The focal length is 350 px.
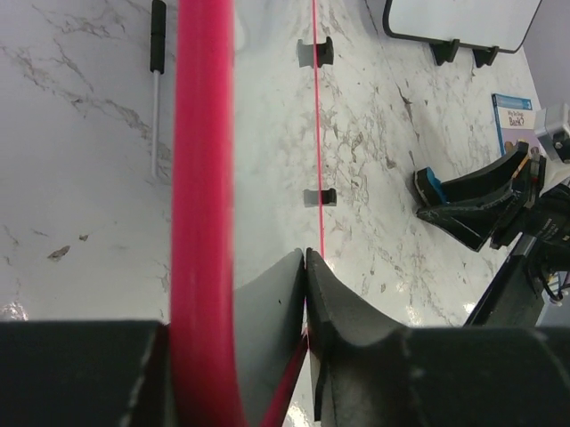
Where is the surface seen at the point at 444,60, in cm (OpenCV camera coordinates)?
(22.4, -22.5, 50.1)

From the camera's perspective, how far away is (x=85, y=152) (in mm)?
230

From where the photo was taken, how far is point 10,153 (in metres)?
0.21

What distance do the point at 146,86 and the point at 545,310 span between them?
0.76 metres

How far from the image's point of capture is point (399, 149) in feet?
1.44

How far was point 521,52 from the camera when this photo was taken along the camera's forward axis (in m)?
0.74

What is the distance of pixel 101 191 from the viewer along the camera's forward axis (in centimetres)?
23.4

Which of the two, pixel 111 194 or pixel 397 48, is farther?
pixel 397 48

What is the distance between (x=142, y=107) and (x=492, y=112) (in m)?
0.60

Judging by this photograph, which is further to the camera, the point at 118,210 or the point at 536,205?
the point at 536,205

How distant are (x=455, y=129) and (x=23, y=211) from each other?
1.775ft

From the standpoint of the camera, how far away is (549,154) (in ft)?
1.04

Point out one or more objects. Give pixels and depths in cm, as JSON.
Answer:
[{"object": "thin black marker", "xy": [157, 40], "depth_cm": 26.3}]

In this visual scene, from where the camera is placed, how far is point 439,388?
31 mm

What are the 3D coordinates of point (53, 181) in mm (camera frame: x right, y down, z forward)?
(-149, -22, 218)

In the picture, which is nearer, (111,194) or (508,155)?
(111,194)

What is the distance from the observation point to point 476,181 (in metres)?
0.42

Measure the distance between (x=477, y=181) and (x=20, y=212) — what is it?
439 millimetres
